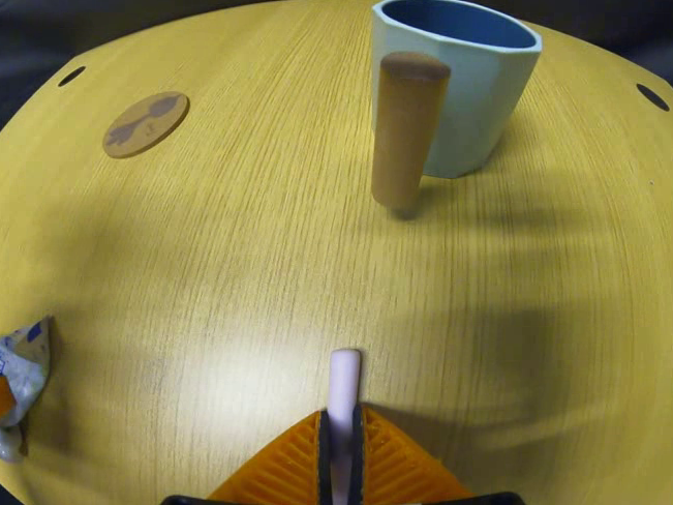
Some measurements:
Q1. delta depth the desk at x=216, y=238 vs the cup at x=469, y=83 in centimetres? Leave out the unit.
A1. 6.1

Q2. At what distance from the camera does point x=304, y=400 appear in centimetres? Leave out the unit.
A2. 13.6

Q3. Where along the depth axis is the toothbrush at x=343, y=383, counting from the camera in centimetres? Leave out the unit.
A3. 13.3

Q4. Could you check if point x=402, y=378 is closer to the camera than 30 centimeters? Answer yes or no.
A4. Yes

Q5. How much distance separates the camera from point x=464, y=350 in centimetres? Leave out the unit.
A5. 13.9

